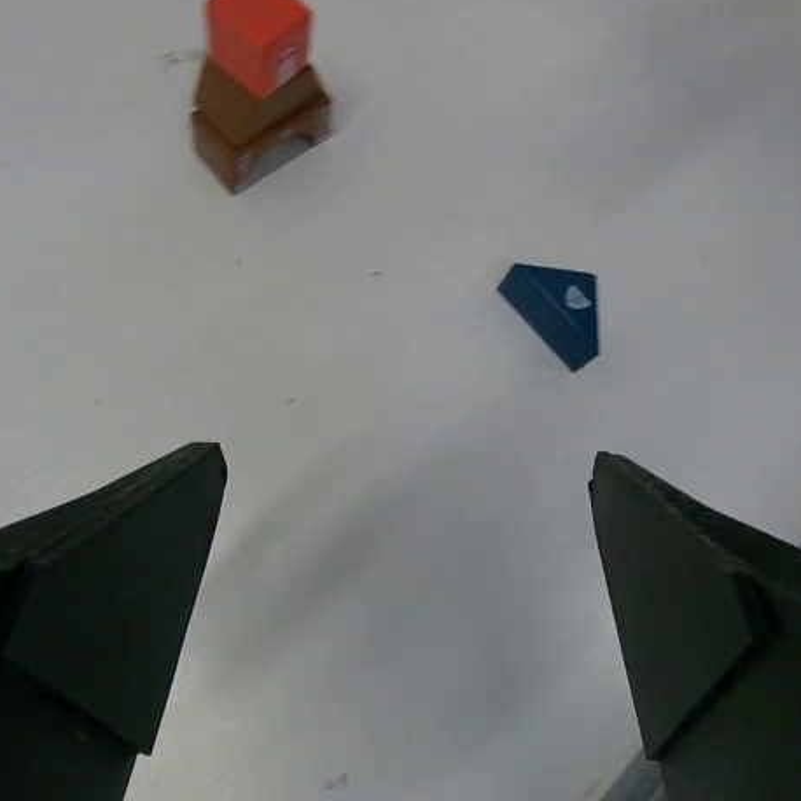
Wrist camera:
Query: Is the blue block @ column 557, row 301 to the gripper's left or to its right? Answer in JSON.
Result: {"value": "right"}
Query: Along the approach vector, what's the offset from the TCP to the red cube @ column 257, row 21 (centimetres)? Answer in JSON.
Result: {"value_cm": 18.8}
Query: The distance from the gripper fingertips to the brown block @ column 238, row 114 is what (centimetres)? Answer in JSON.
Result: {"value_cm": 20.4}
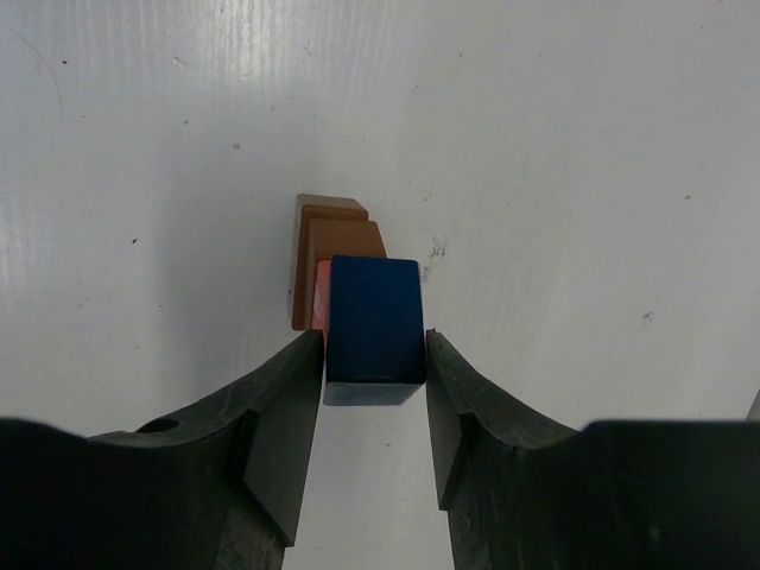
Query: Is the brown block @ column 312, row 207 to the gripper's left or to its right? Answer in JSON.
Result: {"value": "left"}
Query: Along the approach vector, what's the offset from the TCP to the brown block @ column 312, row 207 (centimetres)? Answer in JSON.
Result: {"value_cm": 7.2}
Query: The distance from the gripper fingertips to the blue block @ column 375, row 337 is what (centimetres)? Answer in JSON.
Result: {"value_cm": 0.8}
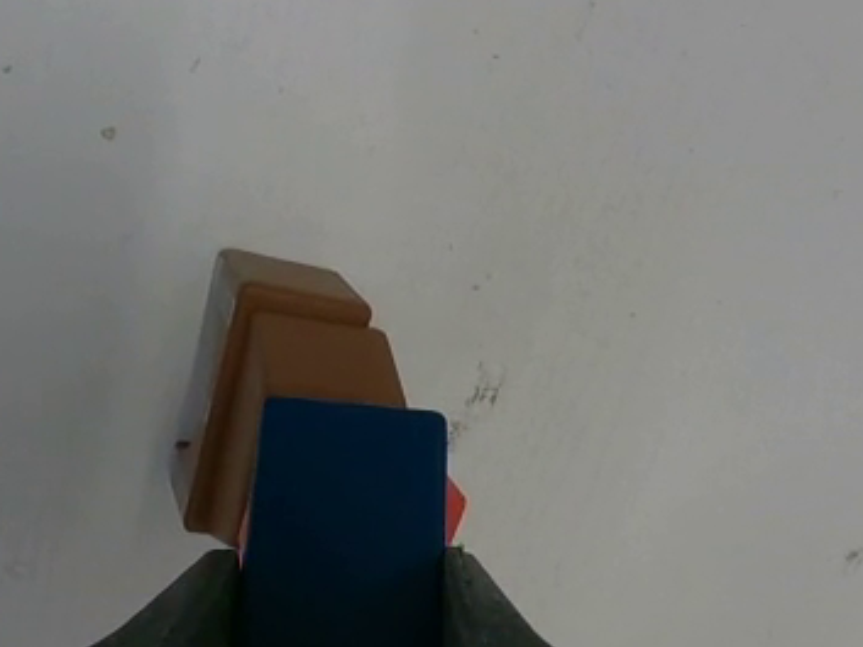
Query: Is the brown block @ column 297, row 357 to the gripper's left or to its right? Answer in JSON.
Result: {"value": "left"}
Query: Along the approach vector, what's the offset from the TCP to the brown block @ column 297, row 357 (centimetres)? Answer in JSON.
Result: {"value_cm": 5.5}
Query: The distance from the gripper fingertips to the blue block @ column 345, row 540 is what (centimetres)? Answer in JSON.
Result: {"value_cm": 1.0}
